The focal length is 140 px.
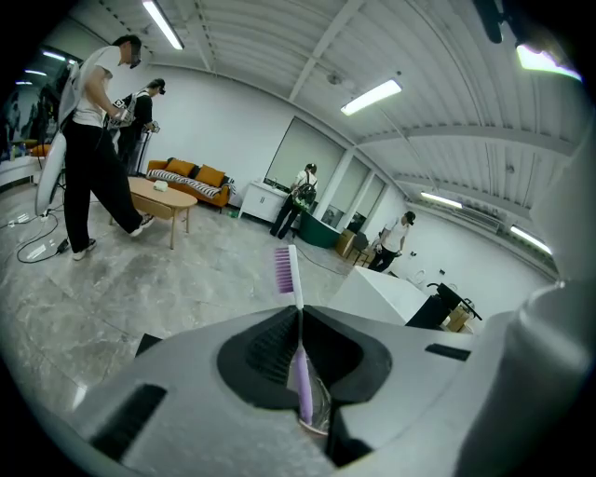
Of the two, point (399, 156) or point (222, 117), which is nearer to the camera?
point (222, 117)

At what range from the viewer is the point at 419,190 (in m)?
3.346

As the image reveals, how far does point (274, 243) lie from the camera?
238.3 centimetres

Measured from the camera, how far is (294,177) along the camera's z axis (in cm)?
322.7

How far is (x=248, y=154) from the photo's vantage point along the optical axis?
269.7cm

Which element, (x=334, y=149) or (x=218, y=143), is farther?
(x=334, y=149)

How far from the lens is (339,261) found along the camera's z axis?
304.9cm

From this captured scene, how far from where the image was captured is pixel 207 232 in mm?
1675

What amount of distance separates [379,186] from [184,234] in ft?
15.863

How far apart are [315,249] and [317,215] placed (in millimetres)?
1053

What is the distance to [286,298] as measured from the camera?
1329 mm

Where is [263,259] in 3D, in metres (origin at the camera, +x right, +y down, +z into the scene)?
(-0.452, 0.281, 1.774)

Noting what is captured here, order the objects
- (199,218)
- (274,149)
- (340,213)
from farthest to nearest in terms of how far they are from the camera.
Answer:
(340,213)
(274,149)
(199,218)

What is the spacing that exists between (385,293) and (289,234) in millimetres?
2394

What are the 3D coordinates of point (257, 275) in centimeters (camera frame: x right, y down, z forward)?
(-43.3, 40.2, 144.3)

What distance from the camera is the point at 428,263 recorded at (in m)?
3.180

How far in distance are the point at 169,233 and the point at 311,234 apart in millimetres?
2553

